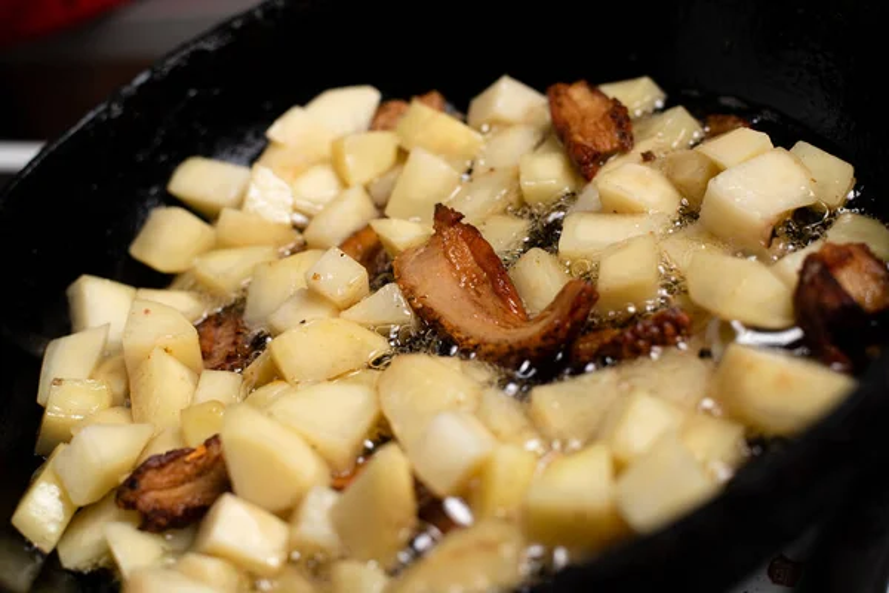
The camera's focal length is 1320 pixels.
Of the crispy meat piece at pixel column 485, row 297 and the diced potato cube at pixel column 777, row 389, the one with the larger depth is the crispy meat piece.
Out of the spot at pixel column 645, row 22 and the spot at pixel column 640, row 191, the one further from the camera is the spot at pixel column 645, row 22.
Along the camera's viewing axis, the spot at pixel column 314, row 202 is 421 mm out.
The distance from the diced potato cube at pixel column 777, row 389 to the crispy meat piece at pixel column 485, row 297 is 90 mm.
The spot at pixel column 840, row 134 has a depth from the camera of 374 mm.
